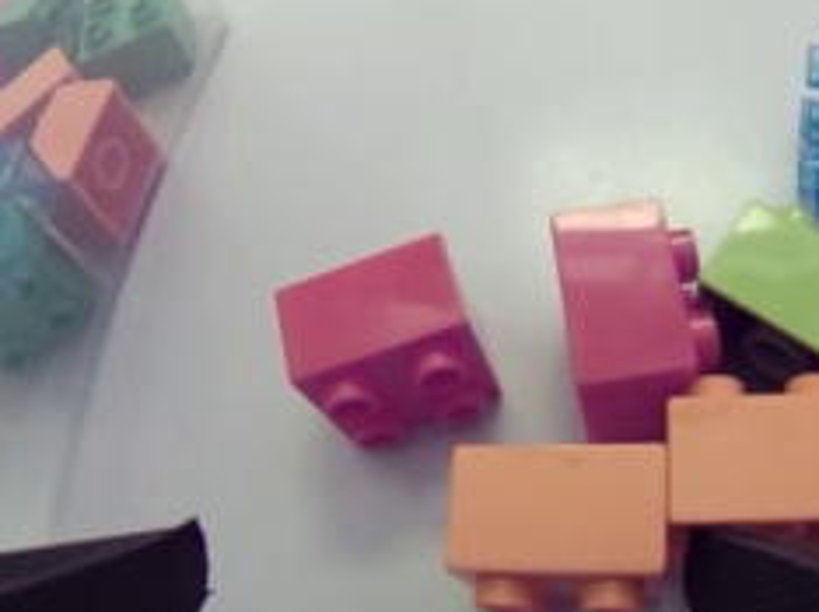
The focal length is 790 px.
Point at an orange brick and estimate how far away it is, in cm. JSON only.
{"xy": [558, 526], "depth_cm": 10.9}
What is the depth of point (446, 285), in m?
0.131
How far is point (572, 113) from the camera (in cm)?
18.1
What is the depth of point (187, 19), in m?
0.204
